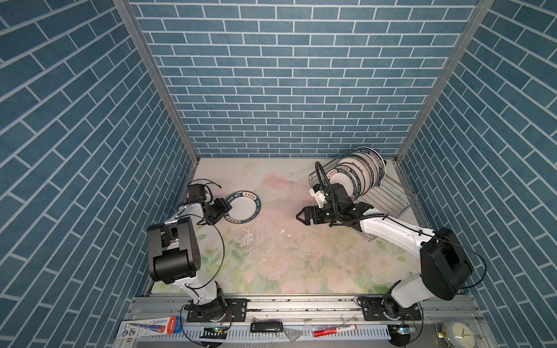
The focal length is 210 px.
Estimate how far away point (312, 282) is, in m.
0.823
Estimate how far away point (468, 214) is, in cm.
78.9
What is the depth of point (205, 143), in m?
1.196
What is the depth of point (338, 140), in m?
1.179
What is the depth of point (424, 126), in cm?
105.6
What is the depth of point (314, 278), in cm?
82.7
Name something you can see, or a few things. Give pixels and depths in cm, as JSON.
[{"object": "rearmost plate in rack", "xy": [366, 147], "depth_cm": 100.6}]
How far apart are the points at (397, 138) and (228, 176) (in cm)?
94.8
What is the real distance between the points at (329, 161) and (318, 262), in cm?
47.6
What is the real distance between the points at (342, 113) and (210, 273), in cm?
91.9
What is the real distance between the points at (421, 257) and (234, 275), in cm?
65.7
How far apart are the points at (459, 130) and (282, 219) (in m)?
0.804
